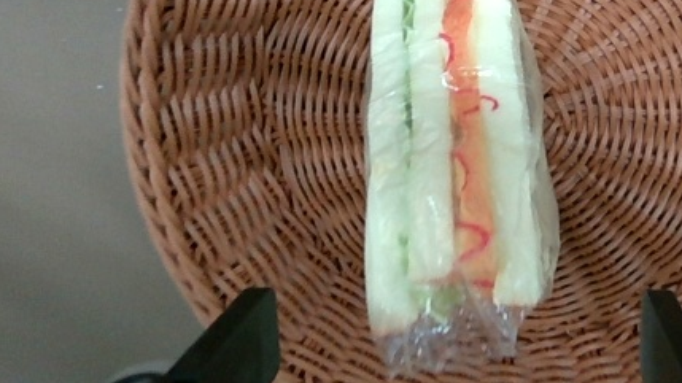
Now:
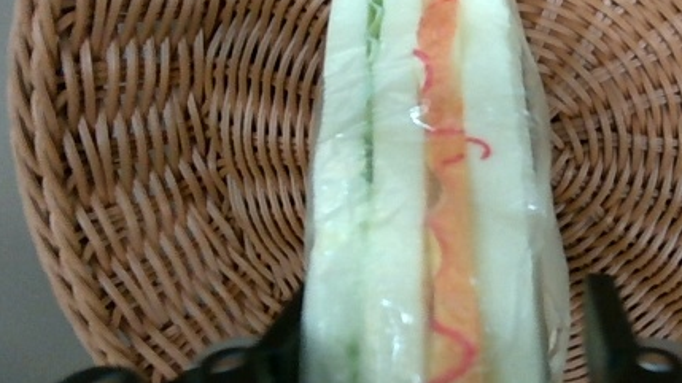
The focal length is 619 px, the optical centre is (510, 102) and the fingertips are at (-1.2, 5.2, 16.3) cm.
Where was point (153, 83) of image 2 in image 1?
[225, 69]
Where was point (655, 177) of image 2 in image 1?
[629, 140]
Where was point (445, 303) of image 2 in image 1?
[467, 206]
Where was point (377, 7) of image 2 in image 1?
[410, 3]
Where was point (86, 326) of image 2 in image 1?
[175, 261]
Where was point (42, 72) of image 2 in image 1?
[149, 56]
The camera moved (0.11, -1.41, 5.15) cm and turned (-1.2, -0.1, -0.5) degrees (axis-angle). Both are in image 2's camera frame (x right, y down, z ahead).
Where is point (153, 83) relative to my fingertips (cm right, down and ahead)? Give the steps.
In image 1: (225, 69)
Lens distortion: small
Without the rotation = (225, 69) rotated by (1.2, 0.1, 0.5) degrees = (226, 54)
Disparity in x = 226 − 153 = 73 px
Pixels from centre = 226 − 510 = -284 px
Depth = (focal length × move right − pixels from centre × move ahead) / disparity = (619 × 0.11 − (-284) × 5.15) / 73 = (68.09 − (-1462.6)) / 73 = 1530.69 / 73 = 21.0 cm
Right of the camera = (x − centre x) × depth / focal length = (153 − 510) × 21.0 / 619 = -12.1 cm
Down from the camera = (y − centre y) × depth / focal length = (83 − 102) × 21.0 / 619 = -0.6 cm
Offset = (right, down, depth) − fingertips = (-12.1, -0.6, 21.0) − (-1.2, 5.2, 16.3) = (-10.9, -5.8, 4.7) cm
Between the fingers? no
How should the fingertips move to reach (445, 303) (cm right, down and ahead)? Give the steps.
In image 1: (467, 206)
Lens distortion: small
Without the rotation = (467, 206) rotated by (1.2, 0.1, 0.5) degrees = (467, 192)
Disparity in y = 192 − 303 = -111 px
Pixels from centre = 192 − 102 = 90 px
Depth = (focal length × move down − pixels from centre × move ahead) / disparity = (619 × (-1.41) − 90 × 5.15) / (-111) = (-872.79 − 463.5) / (-111) = -1336.29 / (-111) = 12.0 cm
Right of the camera = (x − centre x) × depth / focal length = (445 − 510) × 12.0 / 619 = -1.3 cm
Down from the camera = (y − centre y) × depth / focal length = (303 − 102) × 12.0 / 619 = 3.9 cm
Offset = (right, down, depth) − fingertips = (-1.3, 3.9, 12.0) − (-1.2, 5.2, 16.3) = (-0.1, -1.3, -4.3) cm
Between the fingers? no
